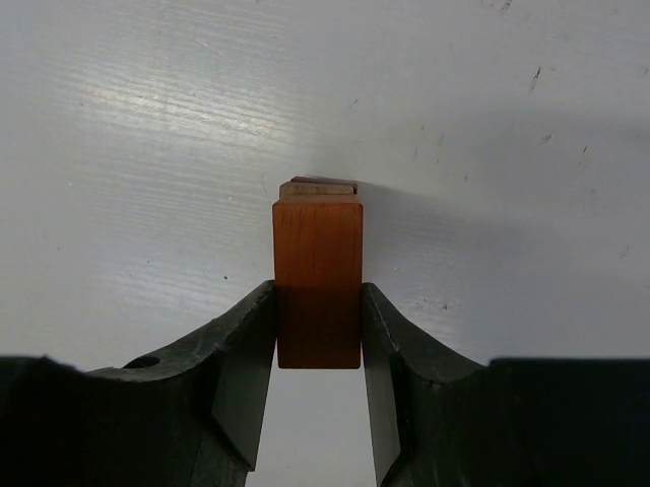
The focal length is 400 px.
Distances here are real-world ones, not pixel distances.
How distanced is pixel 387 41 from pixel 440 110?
0.134 ft

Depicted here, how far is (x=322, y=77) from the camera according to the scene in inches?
7.55

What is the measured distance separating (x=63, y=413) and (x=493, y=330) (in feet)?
0.71

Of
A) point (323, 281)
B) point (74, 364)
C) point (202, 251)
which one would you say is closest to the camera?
point (323, 281)

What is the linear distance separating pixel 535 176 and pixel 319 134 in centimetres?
11.0

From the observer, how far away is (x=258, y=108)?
19.6 centimetres

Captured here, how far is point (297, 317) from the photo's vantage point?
13.7 centimetres

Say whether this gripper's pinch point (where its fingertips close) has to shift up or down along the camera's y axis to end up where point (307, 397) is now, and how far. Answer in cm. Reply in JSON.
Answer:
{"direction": "down", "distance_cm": 7.4}

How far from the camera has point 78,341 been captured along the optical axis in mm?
233

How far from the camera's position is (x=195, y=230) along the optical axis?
0.700 feet

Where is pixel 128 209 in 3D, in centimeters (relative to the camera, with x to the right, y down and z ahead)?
(-11.0, -1.7, 21.2)

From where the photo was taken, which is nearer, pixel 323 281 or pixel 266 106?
pixel 323 281

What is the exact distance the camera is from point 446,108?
0.19 metres

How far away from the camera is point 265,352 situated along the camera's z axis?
0.407 feet

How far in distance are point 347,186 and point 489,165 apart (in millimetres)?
80

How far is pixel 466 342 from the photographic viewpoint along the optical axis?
22.2 cm

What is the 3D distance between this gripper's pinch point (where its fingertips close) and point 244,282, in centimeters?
8.3

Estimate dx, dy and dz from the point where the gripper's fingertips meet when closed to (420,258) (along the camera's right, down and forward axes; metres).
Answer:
(0.052, -0.010, 0.062)

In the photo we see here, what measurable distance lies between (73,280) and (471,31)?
0.809 feet

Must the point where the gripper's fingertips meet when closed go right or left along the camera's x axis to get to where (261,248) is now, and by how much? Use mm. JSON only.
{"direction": "left", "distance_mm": 33}

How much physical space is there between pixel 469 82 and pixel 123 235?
0.642 ft

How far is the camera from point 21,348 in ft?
0.77

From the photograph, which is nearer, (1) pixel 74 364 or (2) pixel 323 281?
(2) pixel 323 281

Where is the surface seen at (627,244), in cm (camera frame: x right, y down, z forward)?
(15.2, 0.2, 20.4)

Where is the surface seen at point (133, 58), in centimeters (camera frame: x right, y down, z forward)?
(-9.8, -8.9, 19.3)

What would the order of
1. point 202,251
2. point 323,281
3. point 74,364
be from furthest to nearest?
point 74,364 → point 202,251 → point 323,281
